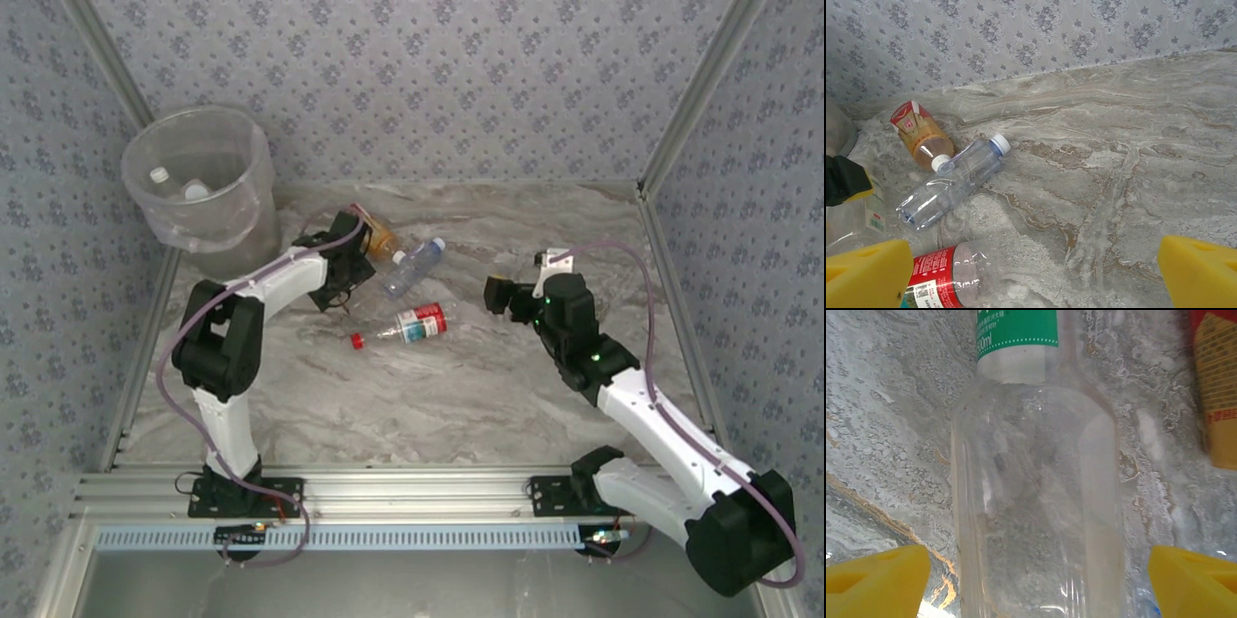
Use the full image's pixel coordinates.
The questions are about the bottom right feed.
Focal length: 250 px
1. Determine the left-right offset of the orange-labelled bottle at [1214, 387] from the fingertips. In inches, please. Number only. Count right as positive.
3.6
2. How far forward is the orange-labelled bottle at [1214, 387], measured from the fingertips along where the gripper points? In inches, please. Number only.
2.7
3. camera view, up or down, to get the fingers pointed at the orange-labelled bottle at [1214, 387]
up
